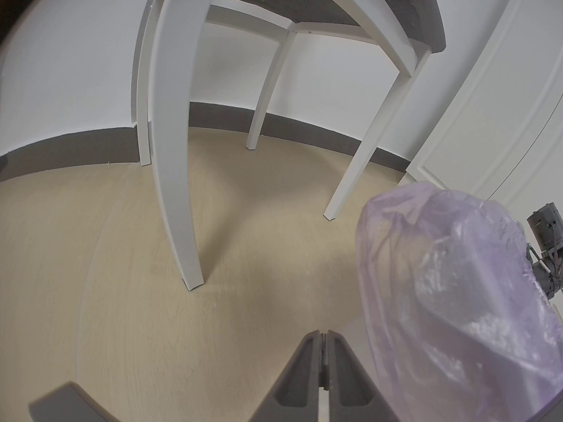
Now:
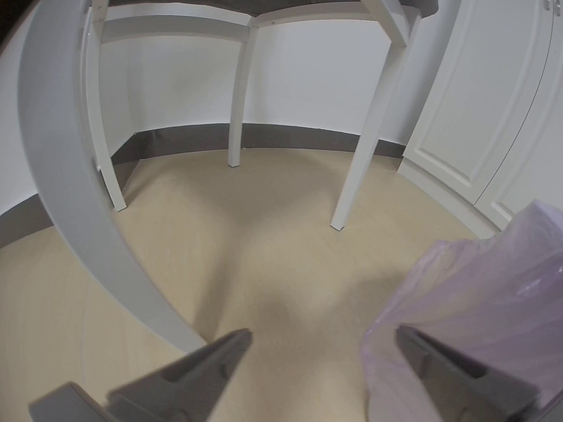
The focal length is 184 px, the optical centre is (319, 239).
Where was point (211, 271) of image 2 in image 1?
[216, 228]
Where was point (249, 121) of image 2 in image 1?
[272, 112]
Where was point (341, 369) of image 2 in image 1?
[305, 325]
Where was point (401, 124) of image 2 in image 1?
[410, 142]
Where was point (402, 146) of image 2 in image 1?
[407, 162]
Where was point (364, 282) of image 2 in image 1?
[340, 264]
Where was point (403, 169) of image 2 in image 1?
[403, 183]
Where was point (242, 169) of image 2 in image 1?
[257, 153]
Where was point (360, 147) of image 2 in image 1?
[359, 151]
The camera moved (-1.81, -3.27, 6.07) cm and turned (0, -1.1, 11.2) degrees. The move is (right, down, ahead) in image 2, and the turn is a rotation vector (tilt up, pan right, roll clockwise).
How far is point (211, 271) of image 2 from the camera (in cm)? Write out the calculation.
Same point in image 1: (216, 228)
Lens distortion: too large to triangulate
Estimated depth ~ 25.1 cm
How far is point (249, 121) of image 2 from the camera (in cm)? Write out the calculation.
Same point in image 1: (272, 112)
Lens distortion: too large to triangulate
Estimated depth ~ 55.8 cm
